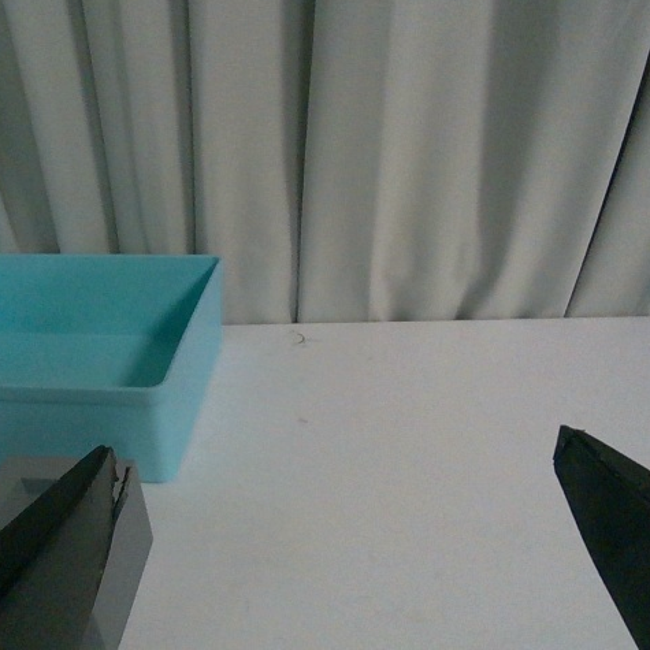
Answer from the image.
(1) Along the viewing direction, how far away is the square-hole cube near (127, 561) in centimetres? A rough figure will do.
Solution: 35 centimeters
(2) Tell me the horizontal and vertical moves to align the end effector with the square-hole cube near (127, 561). [centimetres] A rough figure will do.
Solution: 10 centimeters left, 24 centimeters down
